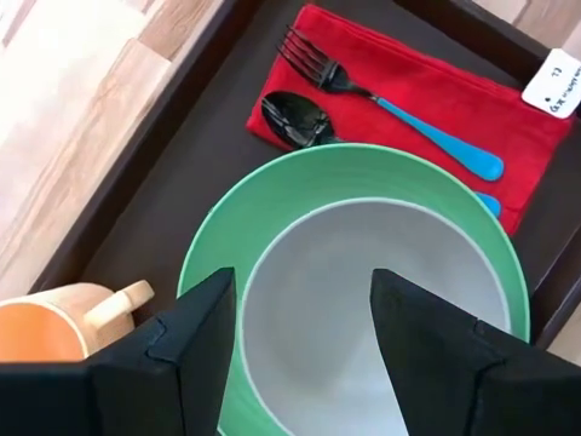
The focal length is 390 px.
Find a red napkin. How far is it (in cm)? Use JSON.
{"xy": [435, 90], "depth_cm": 31.1}
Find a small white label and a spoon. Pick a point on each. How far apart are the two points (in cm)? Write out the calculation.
Small white label: at (556, 78), depth ≈ 28.5 cm
Spoon: at (294, 120), depth ≈ 29.8 cm
Difference across the image ≈ 19.4 cm
Depth difference = 29.8 - 28.5 = 1.3 cm
Straight-line distance = √(difference across the image² + depth difference²) = √(19.4² + 1.3²) = 19.4 cm
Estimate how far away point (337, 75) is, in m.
0.32
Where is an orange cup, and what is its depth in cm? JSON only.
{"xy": [35, 337], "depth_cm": 25.8}
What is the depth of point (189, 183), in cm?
32.7
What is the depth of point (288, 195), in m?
0.30
